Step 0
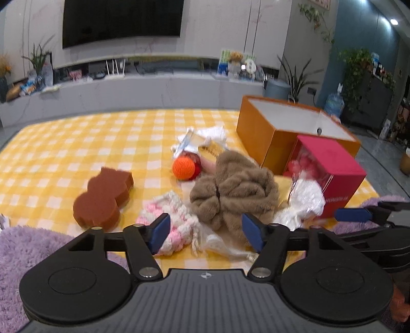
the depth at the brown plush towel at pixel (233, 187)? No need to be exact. About 26 centimetres.
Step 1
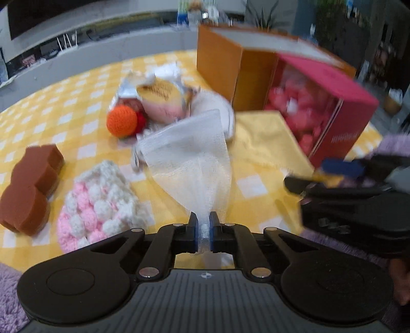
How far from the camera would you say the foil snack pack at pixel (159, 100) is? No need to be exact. Maybe 23 centimetres.
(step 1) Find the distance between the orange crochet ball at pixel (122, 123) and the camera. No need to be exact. The orange crochet ball at pixel (122, 123) sits about 22 centimetres away.
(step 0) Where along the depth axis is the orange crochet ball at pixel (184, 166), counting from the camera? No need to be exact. The orange crochet ball at pixel (184, 166) sits about 34 centimetres away.
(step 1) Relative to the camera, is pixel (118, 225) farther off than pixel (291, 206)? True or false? false
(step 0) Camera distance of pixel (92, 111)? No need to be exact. About 154 centimetres from the camera.
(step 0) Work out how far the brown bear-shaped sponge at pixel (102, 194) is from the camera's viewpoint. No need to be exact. The depth is 26 centimetres.
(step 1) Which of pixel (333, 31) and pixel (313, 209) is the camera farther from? Pixel (333, 31), it's more distant.
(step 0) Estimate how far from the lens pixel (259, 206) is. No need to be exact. About 24 centimetres.
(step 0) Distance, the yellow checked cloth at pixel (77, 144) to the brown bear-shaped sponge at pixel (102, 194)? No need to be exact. It's about 26 centimetres.
